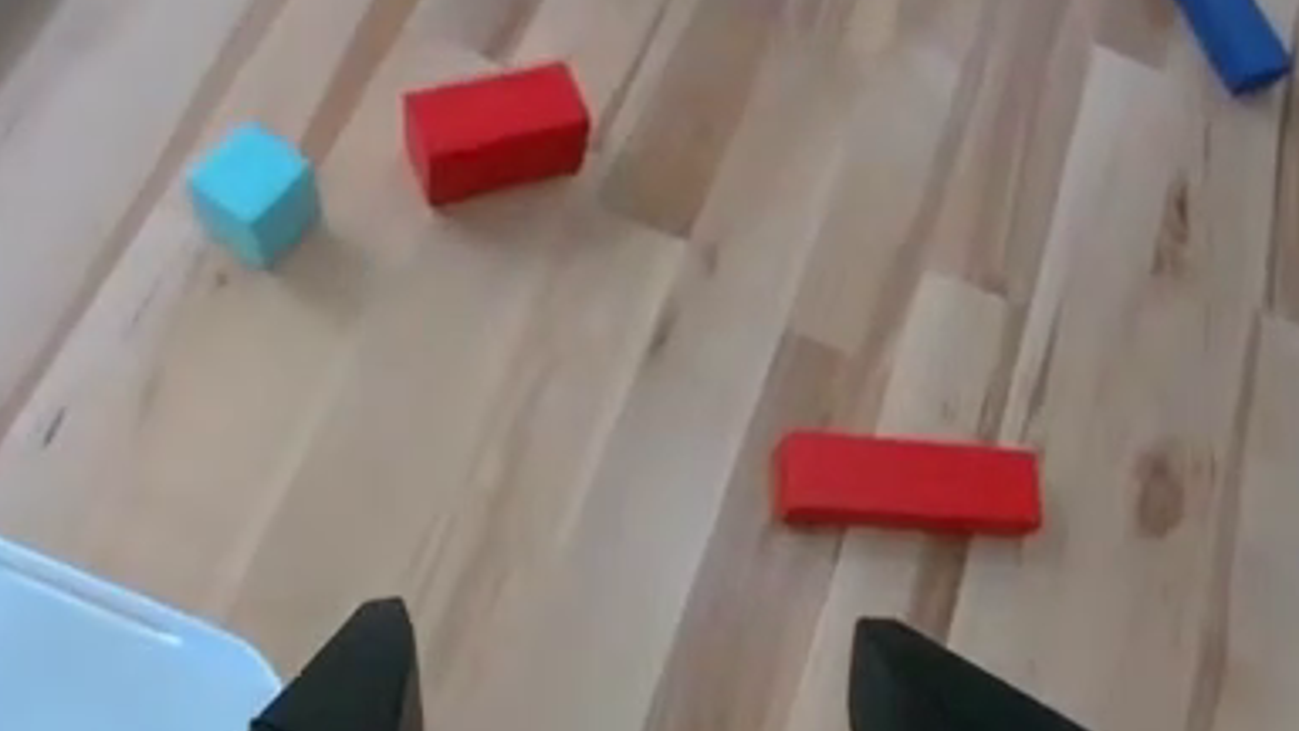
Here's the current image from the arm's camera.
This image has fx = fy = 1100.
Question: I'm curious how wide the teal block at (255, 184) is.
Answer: about 4.1cm

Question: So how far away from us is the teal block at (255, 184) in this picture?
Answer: about 35.6cm

